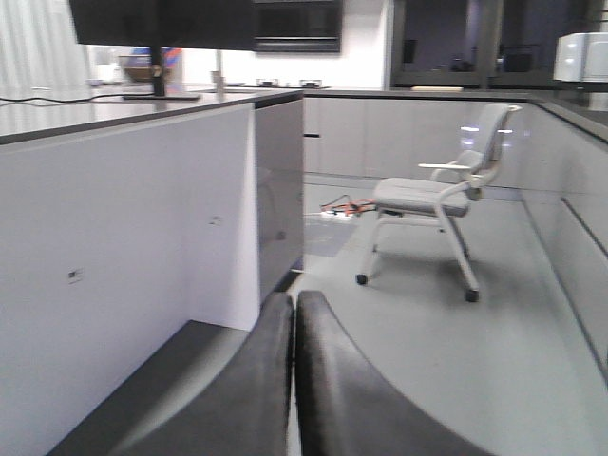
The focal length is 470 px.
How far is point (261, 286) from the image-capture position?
6.080ft

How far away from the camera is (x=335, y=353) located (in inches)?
3.41

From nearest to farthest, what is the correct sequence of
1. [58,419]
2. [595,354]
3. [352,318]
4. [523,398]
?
[58,419]
[523,398]
[595,354]
[352,318]

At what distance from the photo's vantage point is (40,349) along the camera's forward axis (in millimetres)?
1233

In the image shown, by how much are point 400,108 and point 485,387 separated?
2.562m

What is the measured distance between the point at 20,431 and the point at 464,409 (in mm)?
1241

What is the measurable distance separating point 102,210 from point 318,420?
4.722 feet

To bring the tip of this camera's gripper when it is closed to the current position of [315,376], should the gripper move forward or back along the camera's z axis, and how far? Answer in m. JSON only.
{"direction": "back", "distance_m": 0.039}

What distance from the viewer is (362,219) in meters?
3.208

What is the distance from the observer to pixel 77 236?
1.313 meters

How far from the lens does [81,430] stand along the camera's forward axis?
1.377m

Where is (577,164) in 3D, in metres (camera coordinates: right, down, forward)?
(1.194, -0.179, 1.980)

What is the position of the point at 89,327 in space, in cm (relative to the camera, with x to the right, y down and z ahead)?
(-59.9, 35.6, 140.1)

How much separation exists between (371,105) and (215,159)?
7.750 feet

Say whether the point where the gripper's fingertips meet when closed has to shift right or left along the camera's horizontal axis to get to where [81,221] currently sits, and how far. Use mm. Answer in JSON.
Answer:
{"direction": "left", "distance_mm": 591}

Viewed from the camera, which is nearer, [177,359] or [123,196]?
[123,196]

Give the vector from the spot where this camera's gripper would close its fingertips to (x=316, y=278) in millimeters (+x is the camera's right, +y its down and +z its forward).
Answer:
(122, 326, 2214)

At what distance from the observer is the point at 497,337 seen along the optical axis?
6.006 feet

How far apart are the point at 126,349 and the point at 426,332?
112.2 cm

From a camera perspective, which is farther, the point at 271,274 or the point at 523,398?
the point at 271,274

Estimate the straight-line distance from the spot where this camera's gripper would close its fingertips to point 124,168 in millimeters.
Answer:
1458

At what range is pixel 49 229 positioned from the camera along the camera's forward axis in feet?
4.004

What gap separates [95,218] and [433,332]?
132.1 cm

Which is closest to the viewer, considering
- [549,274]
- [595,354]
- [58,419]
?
[58,419]

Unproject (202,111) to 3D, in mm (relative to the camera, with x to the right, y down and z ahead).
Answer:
(-243, -261, 1280)

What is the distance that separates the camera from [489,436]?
1.340 meters

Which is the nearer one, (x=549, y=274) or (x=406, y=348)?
(x=406, y=348)
